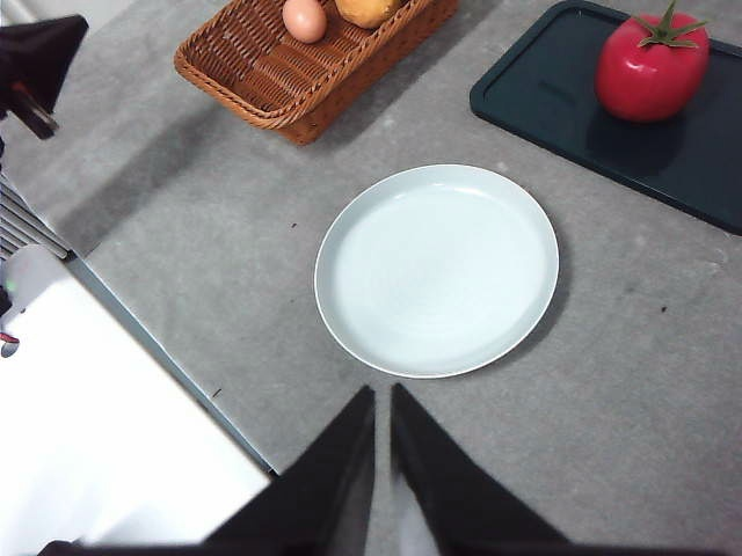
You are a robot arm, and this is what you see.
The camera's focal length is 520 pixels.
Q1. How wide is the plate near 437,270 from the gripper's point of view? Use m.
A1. About 0.184 meters, judging by the image.

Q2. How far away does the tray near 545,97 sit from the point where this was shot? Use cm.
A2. The camera is 46.2 centimeters from the tray near 545,97.

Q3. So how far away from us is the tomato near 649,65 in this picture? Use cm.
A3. I'd say 37.3 centimeters.

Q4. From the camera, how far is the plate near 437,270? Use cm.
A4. Close to 40.8 centimeters.

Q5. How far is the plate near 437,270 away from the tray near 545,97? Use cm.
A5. The distance is about 19.1 centimeters.

